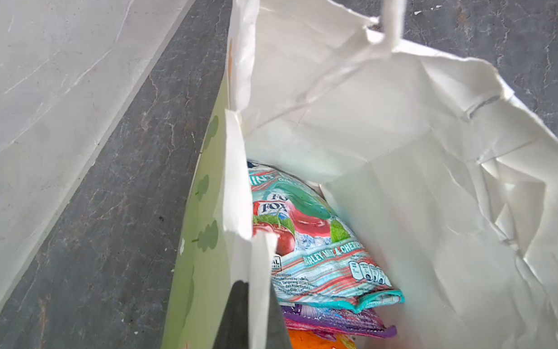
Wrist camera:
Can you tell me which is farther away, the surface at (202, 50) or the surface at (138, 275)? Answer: I think the surface at (202, 50).
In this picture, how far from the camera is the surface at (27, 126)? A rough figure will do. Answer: It's about 395 mm away.
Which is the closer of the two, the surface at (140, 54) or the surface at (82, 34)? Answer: I'd say the surface at (82, 34).
